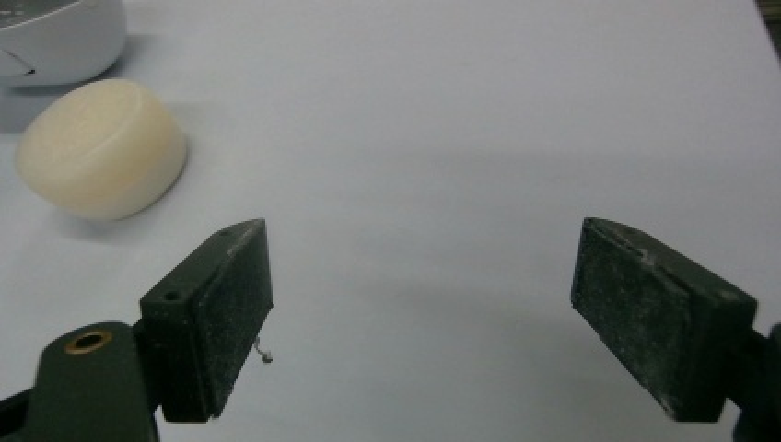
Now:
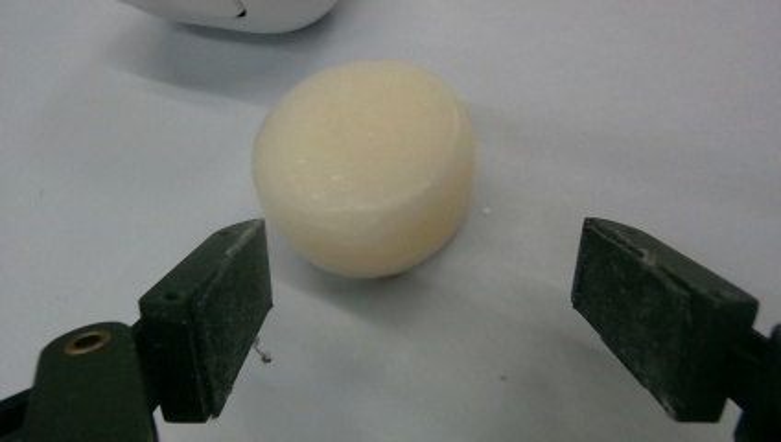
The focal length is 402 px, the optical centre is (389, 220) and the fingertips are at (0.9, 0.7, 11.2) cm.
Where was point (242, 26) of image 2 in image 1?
[40, 81]
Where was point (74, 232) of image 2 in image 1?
out of view
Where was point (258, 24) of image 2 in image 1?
[55, 77]
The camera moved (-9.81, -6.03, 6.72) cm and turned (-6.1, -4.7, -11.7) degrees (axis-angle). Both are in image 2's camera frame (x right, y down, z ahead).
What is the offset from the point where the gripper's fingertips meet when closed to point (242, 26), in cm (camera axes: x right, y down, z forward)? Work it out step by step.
In image 1: (40, 81)
Lens distortion: small
With the camera's turn undone = (40, 81) rotated by (6.1, 4.7, 11.7) degrees = (116, -23)
Parallax in x = 116 - 242 = -126 px
Pixels from centre = 116 - 389 = -273 px
Depth = (focal length * move right - pixels from centre * move ahead) / parallax = (402 * (-9.81) - (-273) * 6.72) / (-126) = (-3943.62 - (-1834.56)) / (-126) = -2109.06 / (-126) = 16.7 cm
Right of the camera = (x - centre x) * depth / focal length = (242 - 389) * 16.7 / 402 = -6.1 cm
Down from the camera = (y - centre y) * depth / focal length = (26 - 220) * 16.7 / 402 = -8.1 cm
From the fingertips = (right, down, depth) - fingertips = (-6.1, -8.1, 16.7) - (0.9, 0.7, 11.2) = (-7.0, -8.8, 5.5) cm
Between the fingers? no
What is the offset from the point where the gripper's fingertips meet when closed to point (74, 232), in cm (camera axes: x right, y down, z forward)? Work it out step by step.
In image 1: out of view, so can't triangulate
Depth: about 16.2 cm
Right of the camera: about -12.9 cm
Down from the camera: about 0.5 cm
From the fingertips = (right, down, depth) - fingertips = (-12.9, 0.5, 16.2) - (0.9, 0.7, 11.2) = (-13.8, -0.2, 5.0) cm
Between the fingers? no
